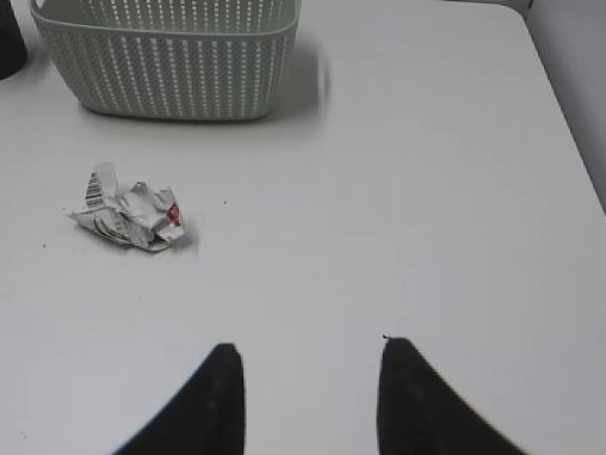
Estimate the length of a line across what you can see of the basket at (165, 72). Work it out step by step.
Actual size: about 18.3 cm
Opposite edges: (54, 60), (289, 60)
Apparent size = 289 - 54 = 235 px
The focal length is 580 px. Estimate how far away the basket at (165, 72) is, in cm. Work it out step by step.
Depth = focal length * actual size / apparent size = 580 * 18.3 / 235 = 45.2 cm
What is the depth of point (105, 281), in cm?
39.9
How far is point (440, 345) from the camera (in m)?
0.387
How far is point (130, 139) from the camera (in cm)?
48.7
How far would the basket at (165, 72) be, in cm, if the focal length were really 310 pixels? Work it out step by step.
Depth = focal length * actual size / apparent size = 310 * 18.3 / 235 = 24.1 cm
